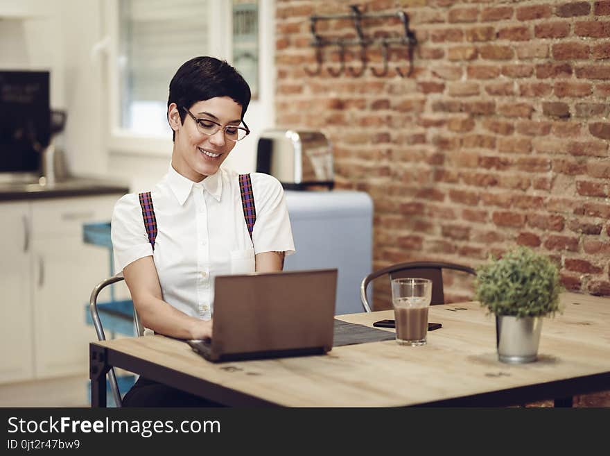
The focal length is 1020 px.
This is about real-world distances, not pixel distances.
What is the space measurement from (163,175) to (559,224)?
8.10 ft

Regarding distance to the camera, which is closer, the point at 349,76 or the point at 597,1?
the point at 597,1

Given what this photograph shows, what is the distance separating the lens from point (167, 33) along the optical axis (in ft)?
17.5

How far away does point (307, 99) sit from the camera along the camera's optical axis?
445 centimetres

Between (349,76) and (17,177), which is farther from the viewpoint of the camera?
(17,177)

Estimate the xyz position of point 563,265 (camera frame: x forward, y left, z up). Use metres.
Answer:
(3.39, -0.85, -0.12)

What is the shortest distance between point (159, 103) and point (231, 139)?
2.84m

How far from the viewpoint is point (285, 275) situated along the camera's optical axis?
212 cm

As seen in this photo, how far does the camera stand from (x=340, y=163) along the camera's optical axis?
432 centimetres

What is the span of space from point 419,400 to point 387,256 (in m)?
2.28

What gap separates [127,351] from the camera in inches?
90.0

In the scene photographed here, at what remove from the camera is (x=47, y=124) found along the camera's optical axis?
5.86 metres

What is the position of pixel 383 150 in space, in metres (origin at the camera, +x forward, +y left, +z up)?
(4.11, -0.32, 0.31)

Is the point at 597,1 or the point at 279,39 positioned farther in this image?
the point at 279,39

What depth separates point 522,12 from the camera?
3461 mm

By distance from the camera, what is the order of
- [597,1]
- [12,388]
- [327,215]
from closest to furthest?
1. [597,1]
2. [327,215]
3. [12,388]

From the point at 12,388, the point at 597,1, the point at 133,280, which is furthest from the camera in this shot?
the point at 12,388

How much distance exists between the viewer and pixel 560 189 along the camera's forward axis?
11.1 feet

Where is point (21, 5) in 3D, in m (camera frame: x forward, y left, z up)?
(5.68, 1.57, 1.23)

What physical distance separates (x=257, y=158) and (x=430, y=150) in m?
0.74

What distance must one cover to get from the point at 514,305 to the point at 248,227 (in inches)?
34.7

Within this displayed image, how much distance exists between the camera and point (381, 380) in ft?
6.68

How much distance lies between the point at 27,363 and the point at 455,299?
2.50 meters
